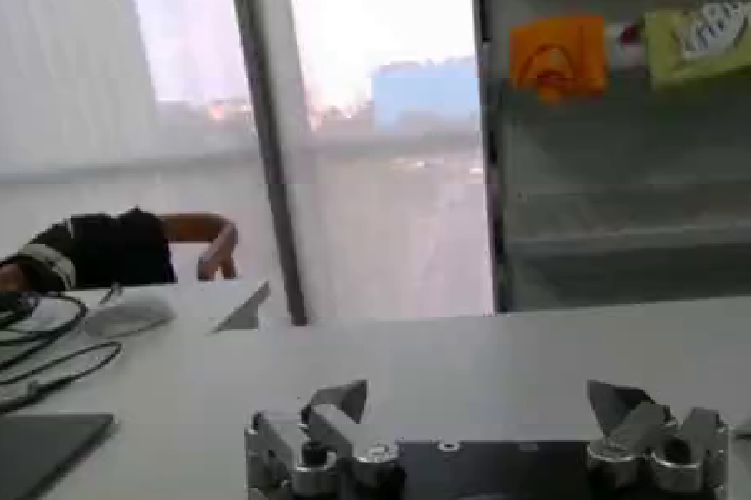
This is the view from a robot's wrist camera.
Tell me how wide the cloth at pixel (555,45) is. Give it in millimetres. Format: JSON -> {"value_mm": 177}
